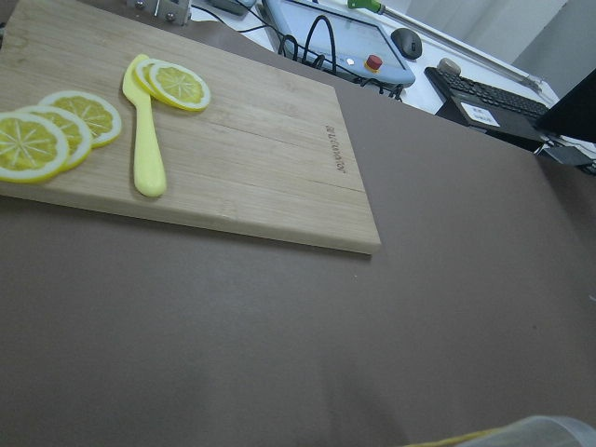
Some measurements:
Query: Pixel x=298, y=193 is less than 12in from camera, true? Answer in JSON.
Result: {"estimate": false}
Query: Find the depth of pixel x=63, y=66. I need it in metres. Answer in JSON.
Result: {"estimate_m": 0.353}
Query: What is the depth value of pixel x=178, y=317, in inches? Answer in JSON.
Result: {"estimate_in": 11.2}
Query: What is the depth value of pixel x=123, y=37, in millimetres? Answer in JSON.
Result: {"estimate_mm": 411}
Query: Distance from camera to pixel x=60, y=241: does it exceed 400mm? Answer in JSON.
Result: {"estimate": false}
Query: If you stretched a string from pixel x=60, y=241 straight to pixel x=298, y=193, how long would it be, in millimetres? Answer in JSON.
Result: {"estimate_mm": 190}
